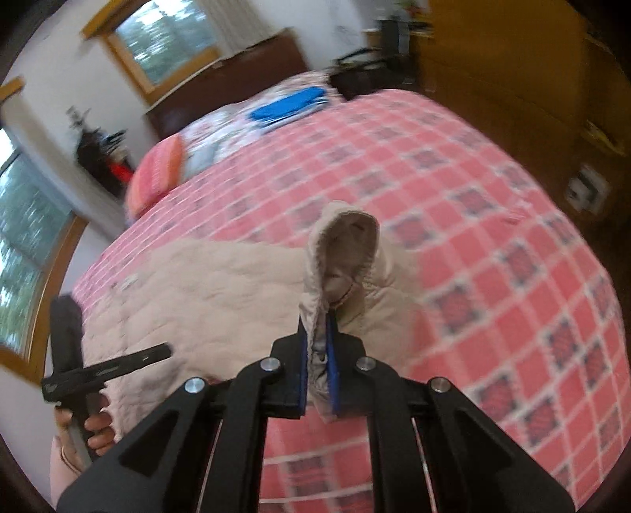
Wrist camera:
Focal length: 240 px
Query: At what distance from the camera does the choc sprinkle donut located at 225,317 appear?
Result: not in frame
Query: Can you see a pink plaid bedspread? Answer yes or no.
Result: yes
